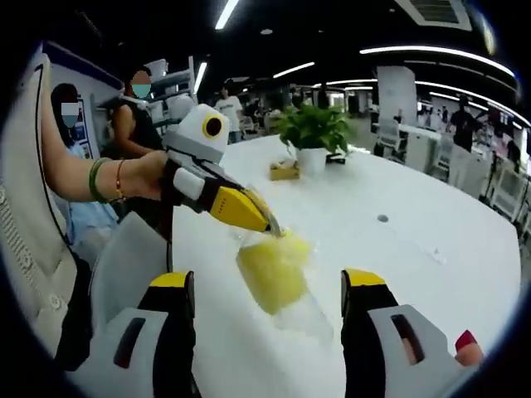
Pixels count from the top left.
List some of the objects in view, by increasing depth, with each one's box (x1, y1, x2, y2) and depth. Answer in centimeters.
green potted plant: [274, 104, 355, 174], 69.6 cm
small yellow box: [270, 162, 300, 181], 78.3 cm
white chair: [377, 119, 401, 158], 253.7 cm

